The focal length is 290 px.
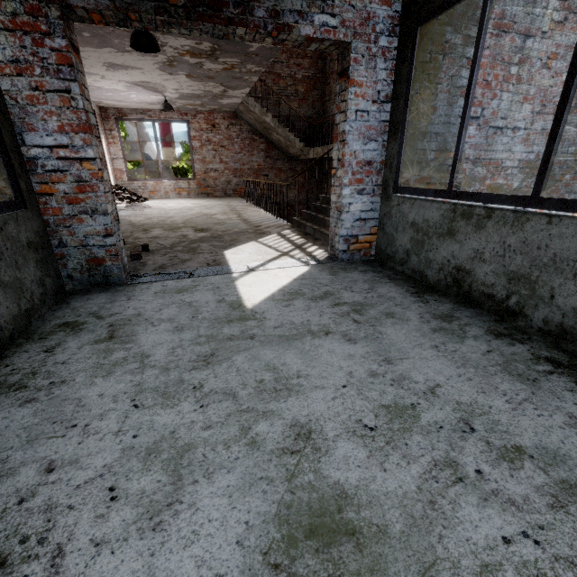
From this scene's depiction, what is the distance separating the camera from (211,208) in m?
8.73

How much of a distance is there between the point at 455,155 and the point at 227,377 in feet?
8.32

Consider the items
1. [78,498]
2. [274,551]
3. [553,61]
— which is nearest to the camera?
[274,551]

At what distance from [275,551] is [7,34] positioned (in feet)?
11.5

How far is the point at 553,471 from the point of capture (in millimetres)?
1105

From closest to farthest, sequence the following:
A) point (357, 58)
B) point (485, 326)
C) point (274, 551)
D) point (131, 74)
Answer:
point (274, 551)
point (485, 326)
point (357, 58)
point (131, 74)

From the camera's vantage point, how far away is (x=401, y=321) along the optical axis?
2.20 m

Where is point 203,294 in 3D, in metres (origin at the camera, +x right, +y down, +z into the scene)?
(-0.80, 0.06, 2.71)

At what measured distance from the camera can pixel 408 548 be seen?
2.90ft

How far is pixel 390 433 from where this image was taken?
4.17ft

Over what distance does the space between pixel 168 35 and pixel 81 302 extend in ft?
16.5

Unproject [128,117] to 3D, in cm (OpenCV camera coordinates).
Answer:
(-592, -632, 1067)

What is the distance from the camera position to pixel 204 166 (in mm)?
11945

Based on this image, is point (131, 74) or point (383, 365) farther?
point (131, 74)

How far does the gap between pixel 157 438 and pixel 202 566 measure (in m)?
0.54

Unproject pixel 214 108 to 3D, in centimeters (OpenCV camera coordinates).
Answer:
(-277, -670, 1074)

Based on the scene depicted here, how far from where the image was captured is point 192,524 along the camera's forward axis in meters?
0.95

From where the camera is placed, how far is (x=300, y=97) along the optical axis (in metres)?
12.1

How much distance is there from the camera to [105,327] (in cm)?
214

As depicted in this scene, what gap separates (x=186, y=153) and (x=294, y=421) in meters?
31.5

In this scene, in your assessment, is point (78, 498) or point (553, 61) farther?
point (553, 61)

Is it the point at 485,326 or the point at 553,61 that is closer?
the point at 485,326

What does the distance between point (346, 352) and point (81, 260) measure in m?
2.60
